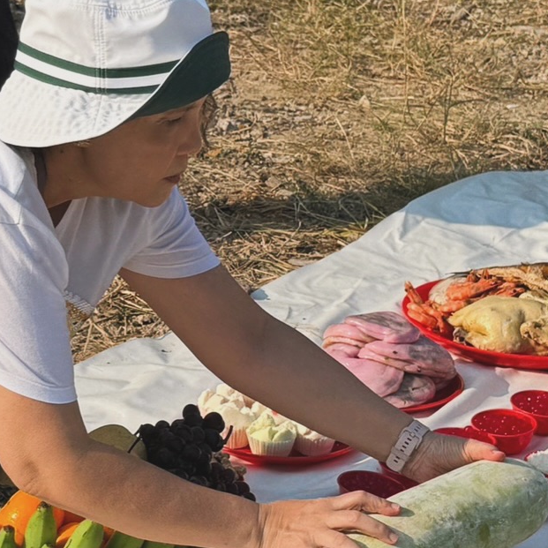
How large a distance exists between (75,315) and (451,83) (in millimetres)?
2264

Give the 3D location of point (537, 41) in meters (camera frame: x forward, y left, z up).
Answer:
(6.32, -1.06, 0.94)

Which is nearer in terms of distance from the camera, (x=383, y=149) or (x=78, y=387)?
(x=78, y=387)

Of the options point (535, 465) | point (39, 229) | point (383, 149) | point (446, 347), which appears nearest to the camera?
point (39, 229)

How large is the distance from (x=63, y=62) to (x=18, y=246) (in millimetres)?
254

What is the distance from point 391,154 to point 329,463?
6.94 feet

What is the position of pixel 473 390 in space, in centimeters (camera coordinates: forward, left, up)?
(335, -42, -25)

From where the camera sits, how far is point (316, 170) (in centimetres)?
487

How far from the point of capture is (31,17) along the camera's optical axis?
81.3 inches

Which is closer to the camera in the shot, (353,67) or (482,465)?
(482,465)

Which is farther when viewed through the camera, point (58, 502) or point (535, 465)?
point (535, 465)

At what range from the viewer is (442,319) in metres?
3.59

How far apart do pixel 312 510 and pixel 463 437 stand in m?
0.72

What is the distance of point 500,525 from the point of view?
2.27 m

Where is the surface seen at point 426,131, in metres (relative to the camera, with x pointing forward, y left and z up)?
(5.19, -0.51, 0.47)

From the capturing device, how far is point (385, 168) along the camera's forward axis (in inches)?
194

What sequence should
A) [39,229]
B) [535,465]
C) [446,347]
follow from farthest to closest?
[446,347]
[535,465]
[39,229]

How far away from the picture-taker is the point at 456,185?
4471mm

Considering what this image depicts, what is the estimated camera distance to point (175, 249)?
98.9 inches

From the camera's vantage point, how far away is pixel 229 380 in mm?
2658

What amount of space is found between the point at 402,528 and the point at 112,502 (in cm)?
41

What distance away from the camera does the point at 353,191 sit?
15.5 ft

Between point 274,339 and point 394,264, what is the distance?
1458 mm
